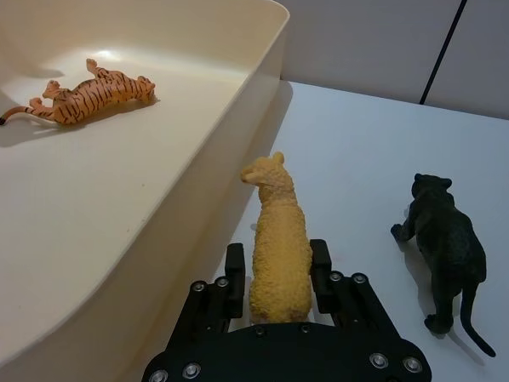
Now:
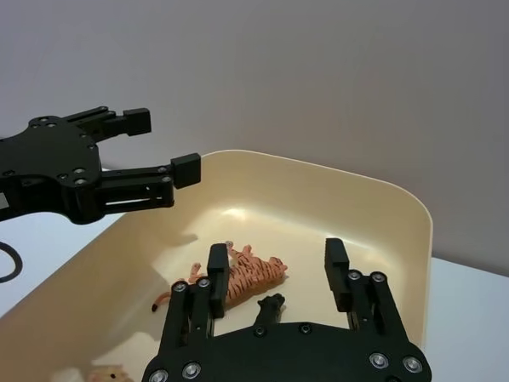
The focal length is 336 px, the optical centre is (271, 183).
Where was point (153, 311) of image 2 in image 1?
[1, 125]
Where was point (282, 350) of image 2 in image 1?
on the gripper
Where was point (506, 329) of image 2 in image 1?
[360, 127]
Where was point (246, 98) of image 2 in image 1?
out of view
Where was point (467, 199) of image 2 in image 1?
[330, 12]
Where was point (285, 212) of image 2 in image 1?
[161, 49]
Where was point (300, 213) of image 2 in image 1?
[175, 49]
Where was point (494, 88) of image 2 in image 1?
out of view
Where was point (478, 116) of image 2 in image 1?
out of view
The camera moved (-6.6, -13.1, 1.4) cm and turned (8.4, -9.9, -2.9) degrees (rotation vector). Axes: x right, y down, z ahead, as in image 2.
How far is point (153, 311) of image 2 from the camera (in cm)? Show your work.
Same point in image 1: (1, 125)
Lens distortion: small
Without the rotation = (1, 125) rotated by (-8.4, 9.9, 2.9) degrees = (90, 168)
Disparity in y = 168 - 311 = -143 px
Pixels from centre = 168 - 183 = -15 px
Depth = (focal length * move down - pixels from centre * move ahead) / disparity = (336 * (-13.1) - (-15) * 1.4) / (-143) = (-4401.6 - (-21)) / (-143) = -4380.6 / (-143) = 30.6 cm
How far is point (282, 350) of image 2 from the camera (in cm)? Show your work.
Same point in image 1: it moves with the camera, so can't triangulate
Depth ≈ 10.6 cm
